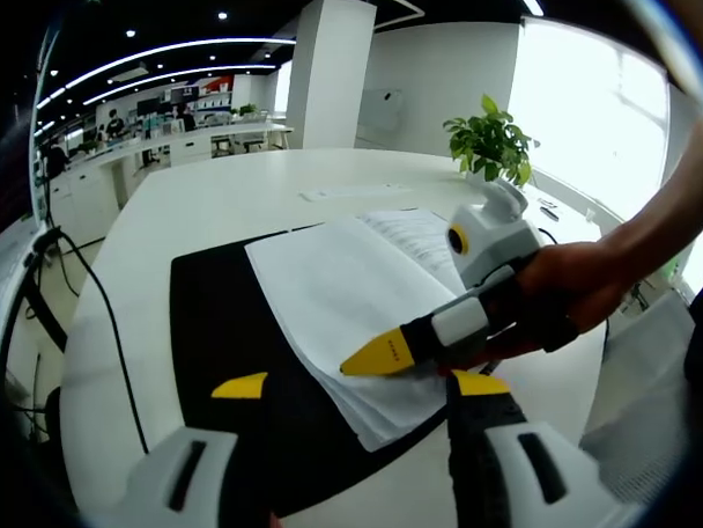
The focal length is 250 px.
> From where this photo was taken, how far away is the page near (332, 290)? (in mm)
264 mm.
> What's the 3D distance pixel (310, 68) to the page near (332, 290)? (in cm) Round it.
285 cm.
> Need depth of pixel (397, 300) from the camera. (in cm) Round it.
26 cm.
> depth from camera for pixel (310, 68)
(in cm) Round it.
204 cm.
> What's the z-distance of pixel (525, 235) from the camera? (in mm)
148 mm.
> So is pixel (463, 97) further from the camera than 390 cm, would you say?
No.
